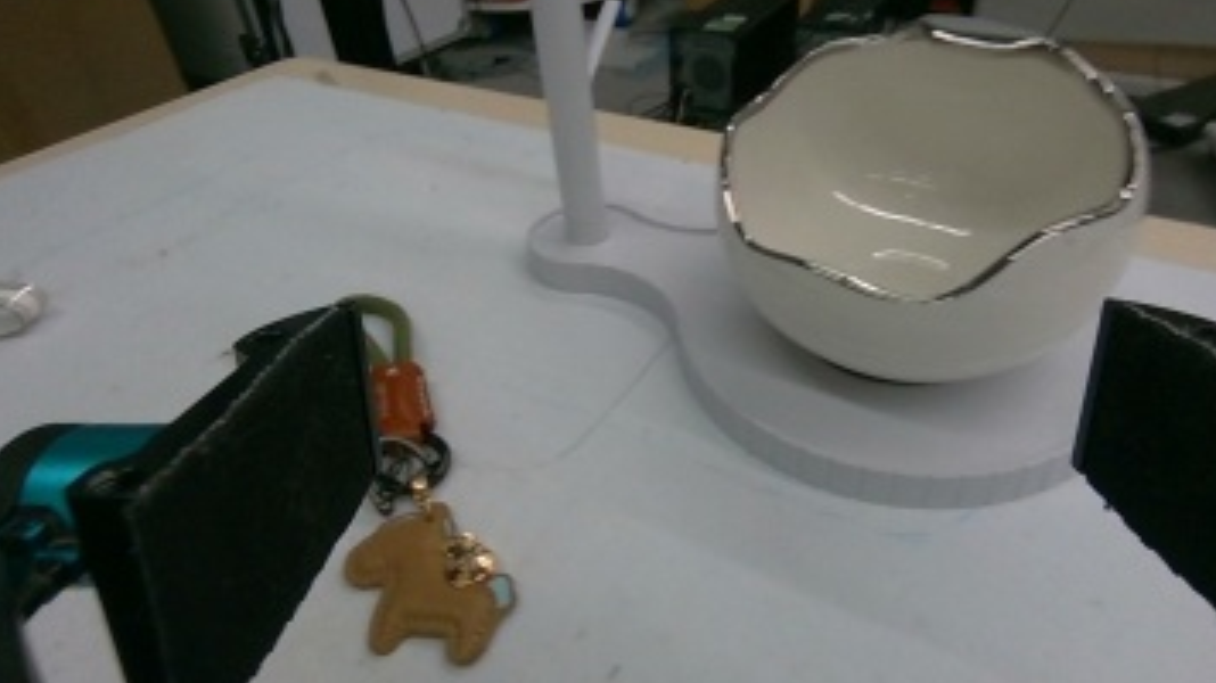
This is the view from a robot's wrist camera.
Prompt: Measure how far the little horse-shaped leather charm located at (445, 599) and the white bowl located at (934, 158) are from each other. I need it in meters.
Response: Around 0.233 m

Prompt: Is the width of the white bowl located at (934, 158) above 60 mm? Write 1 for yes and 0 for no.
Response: 1

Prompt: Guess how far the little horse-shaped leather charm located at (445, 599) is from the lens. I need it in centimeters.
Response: Around 21.5 cm

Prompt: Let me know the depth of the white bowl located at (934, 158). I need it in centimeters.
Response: Around 28.8 cm

